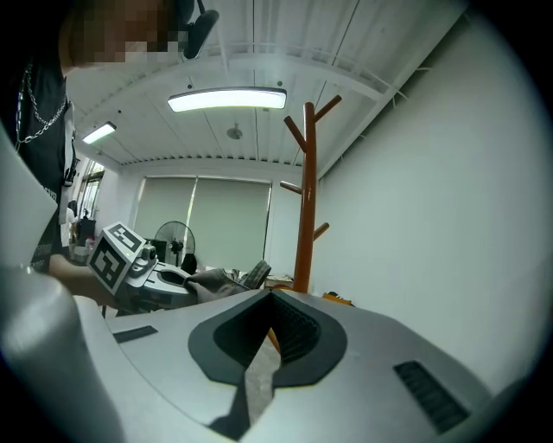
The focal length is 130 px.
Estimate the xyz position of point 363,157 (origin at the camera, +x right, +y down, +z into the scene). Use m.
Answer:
(1.107, -0.834, 1.369)

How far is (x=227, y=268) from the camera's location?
240.5cm

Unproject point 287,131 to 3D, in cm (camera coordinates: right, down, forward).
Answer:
(16.9, -134.0, 167.4)

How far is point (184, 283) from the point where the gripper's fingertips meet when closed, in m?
0.163

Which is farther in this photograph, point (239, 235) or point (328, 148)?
point (239, 235)

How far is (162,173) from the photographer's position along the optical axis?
7.765 feet

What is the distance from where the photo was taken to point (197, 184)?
8.408 ft

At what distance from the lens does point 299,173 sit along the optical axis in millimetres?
2553

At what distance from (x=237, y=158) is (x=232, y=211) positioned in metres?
1.079

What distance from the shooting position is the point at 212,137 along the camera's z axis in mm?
1798

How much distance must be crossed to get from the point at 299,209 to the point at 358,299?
5.880 ft

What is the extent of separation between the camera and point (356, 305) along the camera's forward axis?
1.159 meters

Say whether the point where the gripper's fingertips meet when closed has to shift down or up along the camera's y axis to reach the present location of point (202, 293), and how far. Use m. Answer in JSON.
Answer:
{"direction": "down", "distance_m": 0.046}

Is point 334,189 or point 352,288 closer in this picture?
point 352,288

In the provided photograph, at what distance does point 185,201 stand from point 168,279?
2.953 m

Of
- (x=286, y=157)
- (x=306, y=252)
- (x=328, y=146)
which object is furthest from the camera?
(x=286, y=157)

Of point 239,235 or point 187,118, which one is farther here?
point 239,235

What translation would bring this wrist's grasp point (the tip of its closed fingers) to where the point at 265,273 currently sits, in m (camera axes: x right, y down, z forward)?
(-0.008, 0.023, 0.085)

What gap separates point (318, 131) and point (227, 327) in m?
2.153

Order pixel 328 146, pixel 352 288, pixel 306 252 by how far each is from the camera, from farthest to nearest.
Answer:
1. pixel 328 146
2. pixel 352 288
3. pixel 306 252

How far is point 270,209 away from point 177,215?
2004mm

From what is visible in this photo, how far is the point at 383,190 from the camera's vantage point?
1.064 metres

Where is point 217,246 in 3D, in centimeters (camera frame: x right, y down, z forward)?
(-115.6, 44.1, 244.7)

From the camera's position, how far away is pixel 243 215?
256.0cm

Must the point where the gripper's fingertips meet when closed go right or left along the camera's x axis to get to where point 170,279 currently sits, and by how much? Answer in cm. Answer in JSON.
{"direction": "left", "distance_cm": 18.5}

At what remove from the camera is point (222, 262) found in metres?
2.414

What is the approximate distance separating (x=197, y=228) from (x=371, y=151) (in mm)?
3146
